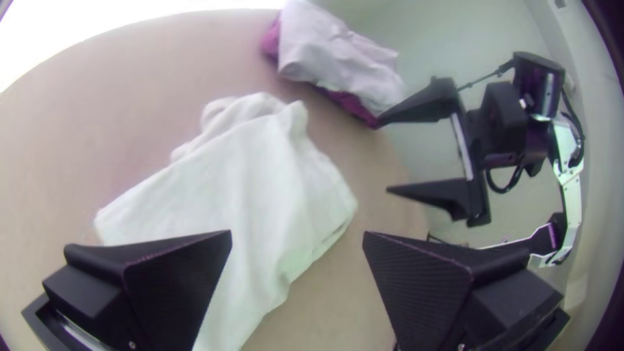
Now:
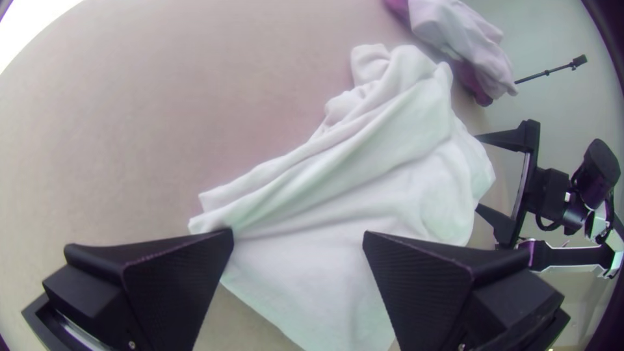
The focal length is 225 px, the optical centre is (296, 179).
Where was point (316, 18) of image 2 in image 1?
[177, 82]
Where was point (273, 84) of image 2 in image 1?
[134, 144]
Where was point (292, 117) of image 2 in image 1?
[144, 167]
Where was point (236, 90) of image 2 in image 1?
[110, 150]
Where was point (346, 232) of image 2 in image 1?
hidden
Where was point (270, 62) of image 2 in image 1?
[134, 127]
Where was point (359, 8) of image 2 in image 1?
[226, 63]
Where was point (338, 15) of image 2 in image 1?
[200, 75]
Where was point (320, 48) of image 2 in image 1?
[174, 109]
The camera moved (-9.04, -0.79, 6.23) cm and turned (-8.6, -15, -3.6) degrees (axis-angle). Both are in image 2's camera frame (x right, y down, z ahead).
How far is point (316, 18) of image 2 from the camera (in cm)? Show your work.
Same point in image 1: (177, 82)
Lens distortion: too large to triangulate
Depth ≈ 16.6 cm
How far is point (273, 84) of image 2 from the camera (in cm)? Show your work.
Same point in image 1: (134, 144)
Lens distortion: too large to triangulate
Depth ≈ 14.1 cm
